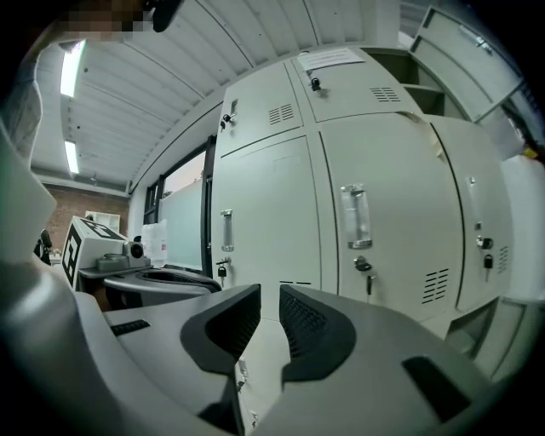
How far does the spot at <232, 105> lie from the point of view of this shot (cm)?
37.7
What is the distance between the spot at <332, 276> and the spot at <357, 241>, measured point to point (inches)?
3.0
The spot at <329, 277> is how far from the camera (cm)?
20.8
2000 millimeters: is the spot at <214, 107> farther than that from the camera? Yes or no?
no
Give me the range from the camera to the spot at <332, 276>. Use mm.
206
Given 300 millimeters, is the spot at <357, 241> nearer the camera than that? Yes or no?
yes
